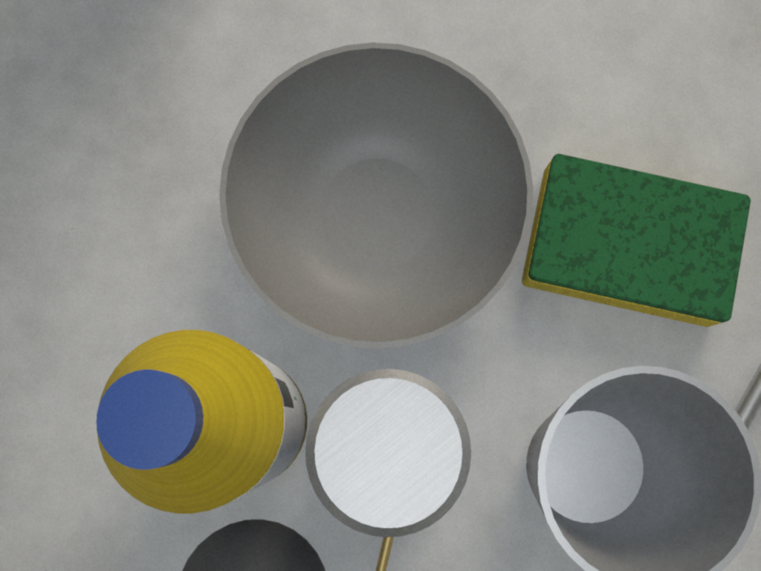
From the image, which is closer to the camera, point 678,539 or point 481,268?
point 678,539

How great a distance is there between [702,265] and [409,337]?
15.6 centimetres

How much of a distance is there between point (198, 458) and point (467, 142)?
249 millimetres

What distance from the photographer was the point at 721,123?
507 mm

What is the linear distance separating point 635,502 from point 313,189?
0.23m

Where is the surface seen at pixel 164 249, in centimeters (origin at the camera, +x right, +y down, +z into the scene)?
(-11.7, -2.0, 49.5)

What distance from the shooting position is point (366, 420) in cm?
36.1

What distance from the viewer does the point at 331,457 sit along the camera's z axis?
0.36 meters

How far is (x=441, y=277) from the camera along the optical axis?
1.580 feet

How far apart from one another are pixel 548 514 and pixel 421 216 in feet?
0.61

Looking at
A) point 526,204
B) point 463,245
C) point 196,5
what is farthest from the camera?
point 196,5

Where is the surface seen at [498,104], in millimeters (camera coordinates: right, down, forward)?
(59, -90, 455)

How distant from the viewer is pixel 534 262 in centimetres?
46.6

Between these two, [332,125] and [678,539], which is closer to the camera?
[678,539]

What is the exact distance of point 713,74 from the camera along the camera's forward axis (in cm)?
51.2

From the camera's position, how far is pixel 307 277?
0.48 m

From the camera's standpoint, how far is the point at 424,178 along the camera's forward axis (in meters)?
0.50
